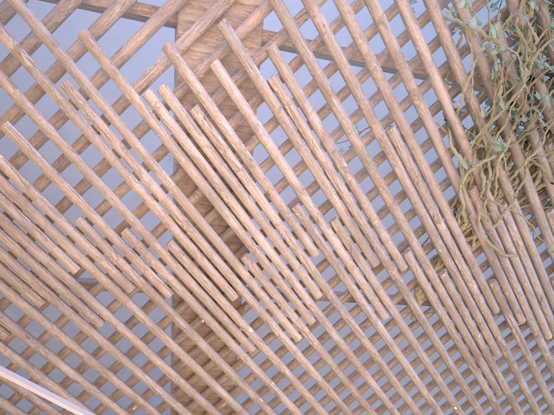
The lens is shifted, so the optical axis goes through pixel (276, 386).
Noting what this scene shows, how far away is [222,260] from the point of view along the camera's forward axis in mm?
1495

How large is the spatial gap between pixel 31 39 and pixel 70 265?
58 centimetres

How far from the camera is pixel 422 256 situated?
1669mm

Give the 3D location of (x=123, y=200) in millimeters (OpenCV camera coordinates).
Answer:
(-944, -1143, 2731)

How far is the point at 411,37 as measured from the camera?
1.36m

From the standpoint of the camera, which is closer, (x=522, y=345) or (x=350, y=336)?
(x=350, y=336)

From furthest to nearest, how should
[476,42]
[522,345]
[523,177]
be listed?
[522,345] → [523,177] → [476,42]

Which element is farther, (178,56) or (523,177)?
(523,177)

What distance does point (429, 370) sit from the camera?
1.91 meters

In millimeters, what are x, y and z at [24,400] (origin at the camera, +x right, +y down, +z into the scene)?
(-1807, 103, 3181)

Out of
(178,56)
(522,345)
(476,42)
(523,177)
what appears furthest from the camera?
(522,345)

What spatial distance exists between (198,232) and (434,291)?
93cm

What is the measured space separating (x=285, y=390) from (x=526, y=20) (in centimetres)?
141

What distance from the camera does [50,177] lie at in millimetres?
1271

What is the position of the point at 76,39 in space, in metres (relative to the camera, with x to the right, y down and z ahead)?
(-1.07, -1.85, 2.37)

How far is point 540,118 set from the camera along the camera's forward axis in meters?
1.50

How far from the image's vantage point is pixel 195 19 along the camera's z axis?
4.17ft

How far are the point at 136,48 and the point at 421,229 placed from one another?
110 cm

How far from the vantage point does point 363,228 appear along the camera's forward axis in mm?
1569

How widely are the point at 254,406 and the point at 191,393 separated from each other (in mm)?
1819

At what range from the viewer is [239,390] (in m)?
1.78

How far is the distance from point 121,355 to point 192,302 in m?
0.31

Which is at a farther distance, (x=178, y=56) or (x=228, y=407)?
(x=228, y=407)
